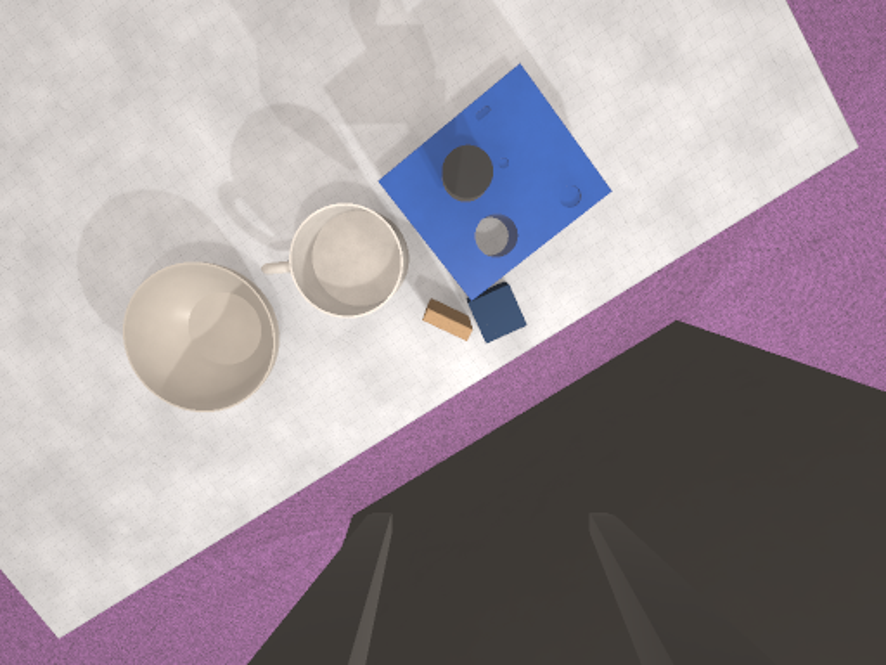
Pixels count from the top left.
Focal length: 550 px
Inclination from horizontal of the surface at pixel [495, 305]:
0°
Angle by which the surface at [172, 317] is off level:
46°
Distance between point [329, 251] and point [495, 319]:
7 in
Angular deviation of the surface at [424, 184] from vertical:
90°
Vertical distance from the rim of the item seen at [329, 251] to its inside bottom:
3 in
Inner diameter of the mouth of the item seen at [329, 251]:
4 in
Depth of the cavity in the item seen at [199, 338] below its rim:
2 in
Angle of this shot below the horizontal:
81°
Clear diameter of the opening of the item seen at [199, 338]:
5 in
